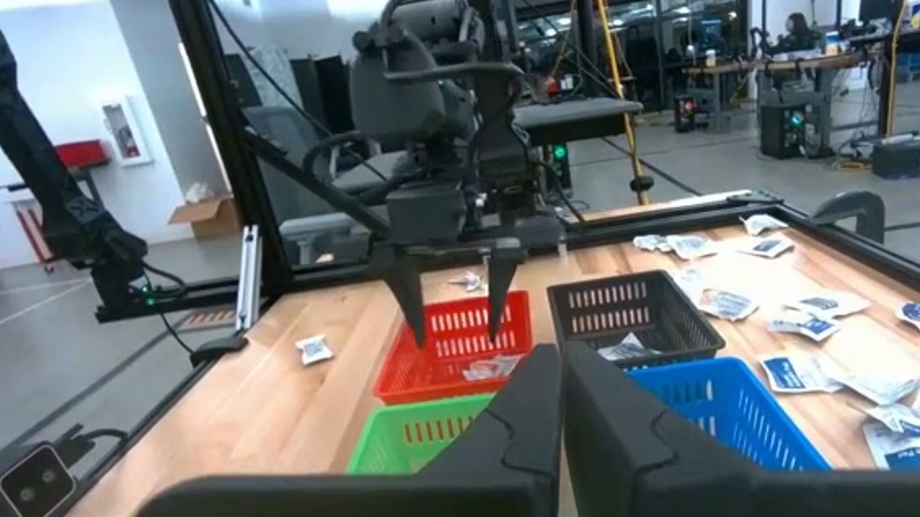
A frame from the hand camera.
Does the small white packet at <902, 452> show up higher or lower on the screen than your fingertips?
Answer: The small white packet at <902, 452> is lower in the photo.
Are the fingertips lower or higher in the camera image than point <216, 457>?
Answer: The fingertips are higher in the camera image.
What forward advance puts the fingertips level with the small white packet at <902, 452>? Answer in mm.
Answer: 159mm along the approach axis.
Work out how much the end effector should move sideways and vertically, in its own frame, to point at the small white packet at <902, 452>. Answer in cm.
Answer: The gripper should go 21.9cm right and 15.4cm down.
